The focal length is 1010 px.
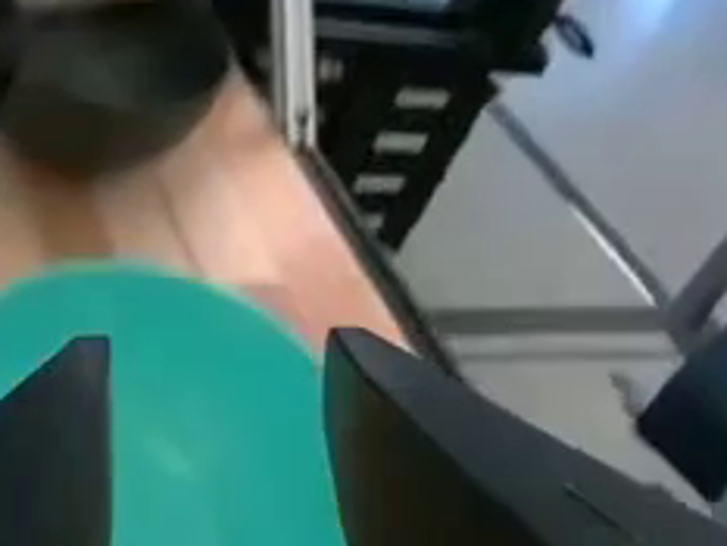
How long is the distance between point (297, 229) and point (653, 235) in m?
2.196

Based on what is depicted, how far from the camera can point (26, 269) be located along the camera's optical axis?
0.462 m

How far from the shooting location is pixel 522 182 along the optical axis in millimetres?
2670

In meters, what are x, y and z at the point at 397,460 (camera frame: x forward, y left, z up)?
(0.089, -0.002, -0.016)

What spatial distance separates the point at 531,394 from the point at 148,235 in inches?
63.15

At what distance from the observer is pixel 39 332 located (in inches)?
13.96

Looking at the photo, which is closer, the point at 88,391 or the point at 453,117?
the point at 88,391

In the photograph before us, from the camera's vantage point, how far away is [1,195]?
1.615 ft

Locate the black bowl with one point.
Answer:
(107, 92)

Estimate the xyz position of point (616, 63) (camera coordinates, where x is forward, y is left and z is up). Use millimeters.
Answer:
(3438, -774, 671)

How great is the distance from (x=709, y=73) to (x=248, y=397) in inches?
138.90

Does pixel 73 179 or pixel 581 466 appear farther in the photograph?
pixel 73 179

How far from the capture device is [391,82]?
79.3 cm

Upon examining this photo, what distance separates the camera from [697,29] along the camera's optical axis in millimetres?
3950

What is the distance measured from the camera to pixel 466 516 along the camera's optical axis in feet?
0.251

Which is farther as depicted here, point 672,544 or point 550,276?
point 550,276

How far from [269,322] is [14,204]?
183 millimetres

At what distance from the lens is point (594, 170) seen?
280.4cm
